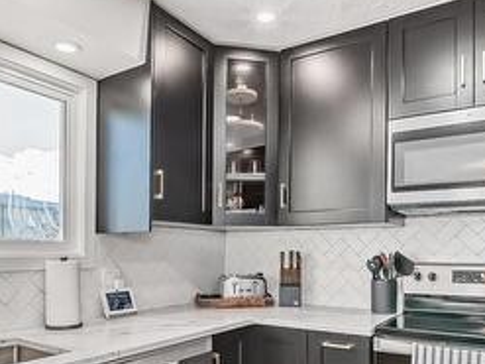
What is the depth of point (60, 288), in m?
2.03
